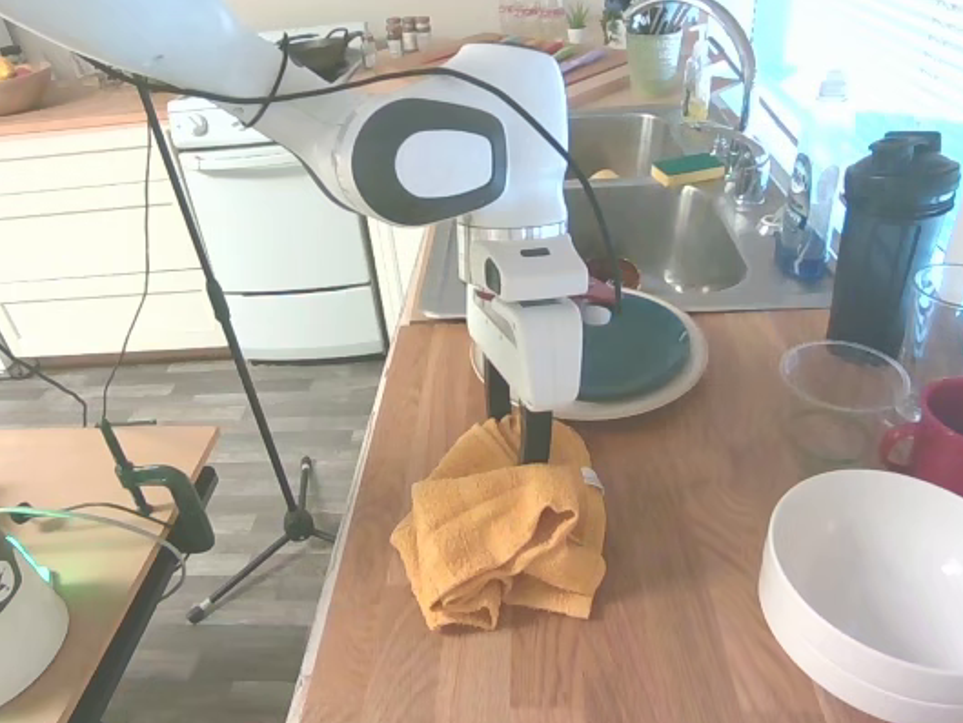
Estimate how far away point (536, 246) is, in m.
0.525
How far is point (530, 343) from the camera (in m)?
0.492
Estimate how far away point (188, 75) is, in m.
0.497
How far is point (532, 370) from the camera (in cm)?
49.4
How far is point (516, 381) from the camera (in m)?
0.534
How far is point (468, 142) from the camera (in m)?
0.478
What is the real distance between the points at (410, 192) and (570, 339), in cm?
15.0
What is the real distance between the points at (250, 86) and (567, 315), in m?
0.289
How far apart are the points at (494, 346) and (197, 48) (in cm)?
31.3
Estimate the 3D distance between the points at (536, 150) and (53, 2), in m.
0.308
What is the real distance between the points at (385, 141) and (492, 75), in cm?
9.5
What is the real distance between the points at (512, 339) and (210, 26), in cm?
30.5
